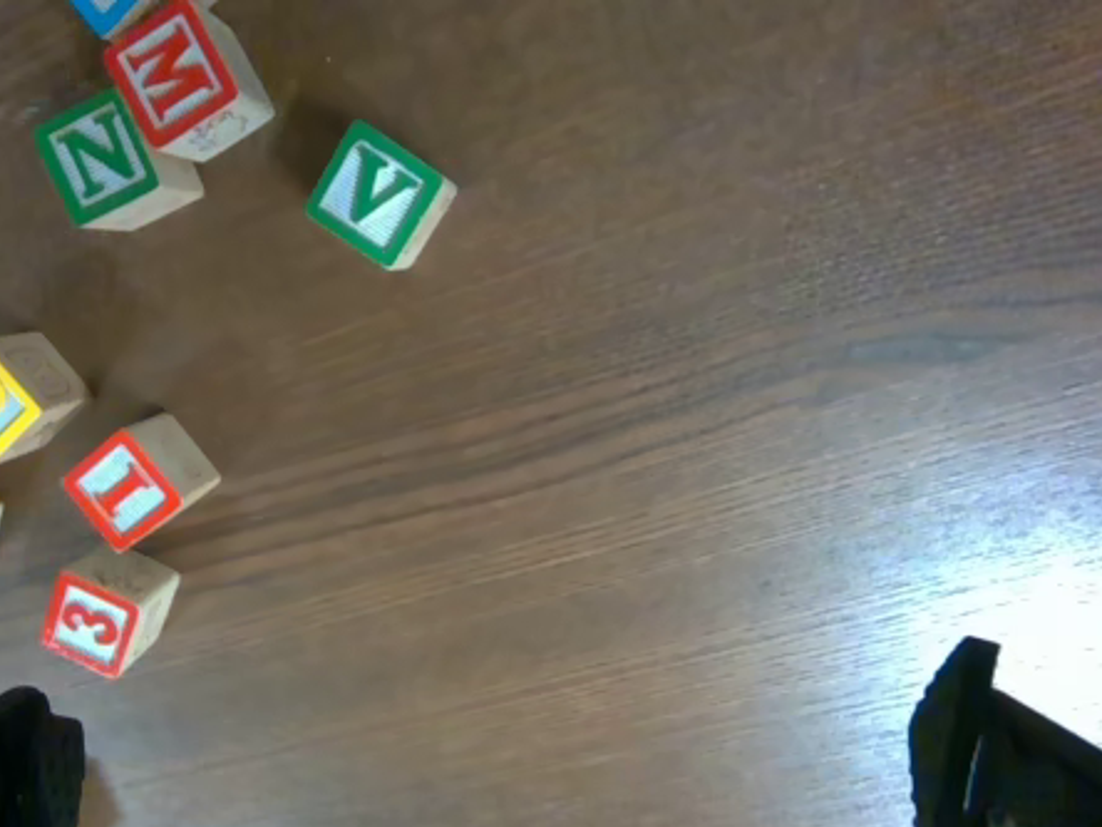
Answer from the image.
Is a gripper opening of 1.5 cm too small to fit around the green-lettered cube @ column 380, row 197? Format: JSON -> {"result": true}
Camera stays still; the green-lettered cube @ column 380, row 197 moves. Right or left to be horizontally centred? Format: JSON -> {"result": "right"}
